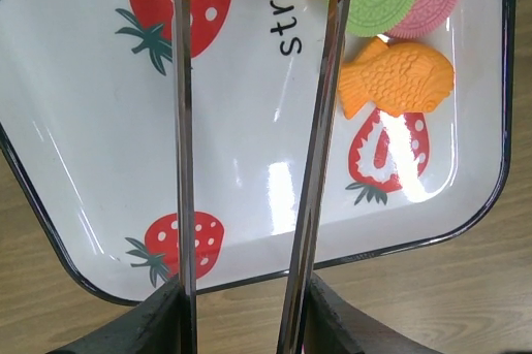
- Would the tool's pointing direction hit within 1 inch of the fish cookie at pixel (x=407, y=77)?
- nope
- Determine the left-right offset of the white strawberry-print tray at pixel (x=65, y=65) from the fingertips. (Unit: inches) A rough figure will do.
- It comes to 4 inches to the left.
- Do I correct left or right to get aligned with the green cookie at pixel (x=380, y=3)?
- Hmm, right.
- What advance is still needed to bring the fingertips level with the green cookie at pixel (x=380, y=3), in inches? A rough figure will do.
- Roughly 4 inches.
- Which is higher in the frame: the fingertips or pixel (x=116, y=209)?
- Pixel (x=116, y=209) is higher in the frame.
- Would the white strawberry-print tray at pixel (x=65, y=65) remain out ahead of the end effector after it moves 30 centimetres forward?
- nope
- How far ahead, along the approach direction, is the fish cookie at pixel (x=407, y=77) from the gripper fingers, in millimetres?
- Estimated 101 millimetres.
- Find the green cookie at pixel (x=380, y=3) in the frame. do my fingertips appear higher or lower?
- The fingertips are lower in the frame.
